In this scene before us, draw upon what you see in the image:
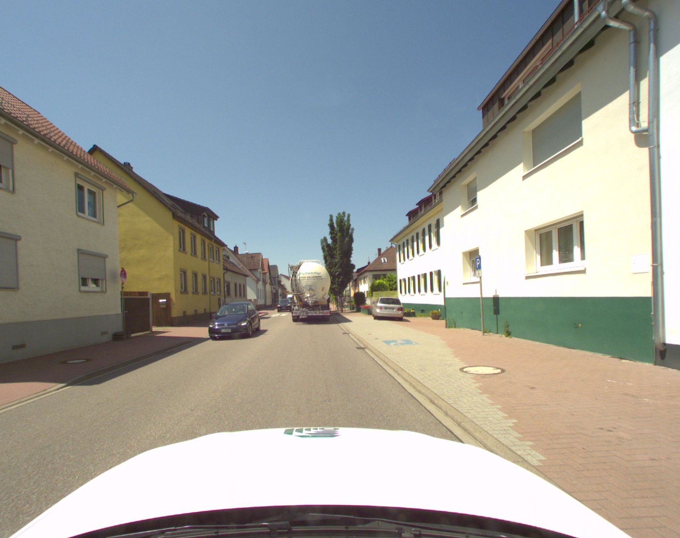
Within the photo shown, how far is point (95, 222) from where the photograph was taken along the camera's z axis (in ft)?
41.1

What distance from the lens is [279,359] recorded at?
842 centimetres

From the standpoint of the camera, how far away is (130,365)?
8.39m

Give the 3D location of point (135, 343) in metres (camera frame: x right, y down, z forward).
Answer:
(-7.92, 2.81, 12.13)

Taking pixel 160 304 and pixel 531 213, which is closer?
pixel 531 213

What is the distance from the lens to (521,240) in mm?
10441

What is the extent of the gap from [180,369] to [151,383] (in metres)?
1.42

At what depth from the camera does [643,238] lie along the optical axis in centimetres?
666

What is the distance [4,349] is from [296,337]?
8.99 m

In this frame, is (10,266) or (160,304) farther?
(160,304)

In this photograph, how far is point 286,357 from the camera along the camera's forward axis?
28.6 ft

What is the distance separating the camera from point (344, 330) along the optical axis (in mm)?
15987

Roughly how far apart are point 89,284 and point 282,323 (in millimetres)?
11004

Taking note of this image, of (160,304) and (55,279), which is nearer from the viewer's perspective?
(55,279)

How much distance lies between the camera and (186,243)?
22280 millimetres

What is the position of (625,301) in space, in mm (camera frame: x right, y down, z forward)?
(5333, 649, 6964)

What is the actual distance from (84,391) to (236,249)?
5181 cm

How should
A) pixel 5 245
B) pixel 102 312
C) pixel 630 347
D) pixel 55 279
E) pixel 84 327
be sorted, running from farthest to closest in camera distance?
pixel 102 312, pixel 84 327, pixel 55 279, pixel 5 245, pixel 630 347

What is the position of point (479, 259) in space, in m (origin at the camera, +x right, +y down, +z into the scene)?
(5.01, -0.27, 13.04)

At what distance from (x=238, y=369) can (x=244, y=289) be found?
3525cm

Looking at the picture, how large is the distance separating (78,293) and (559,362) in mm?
14294

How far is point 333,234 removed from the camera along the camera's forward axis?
31.8 metres

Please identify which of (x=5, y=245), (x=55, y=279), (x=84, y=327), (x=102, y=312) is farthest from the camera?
(x=102, y=312)
